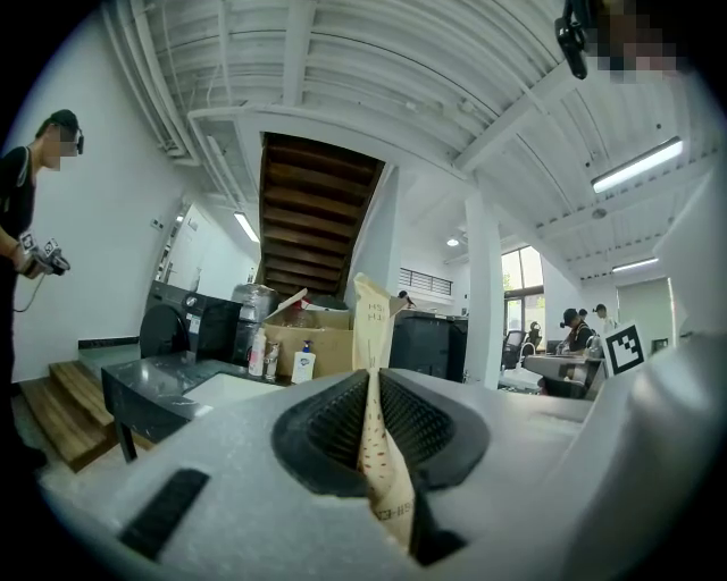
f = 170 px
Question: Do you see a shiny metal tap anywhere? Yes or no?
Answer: no

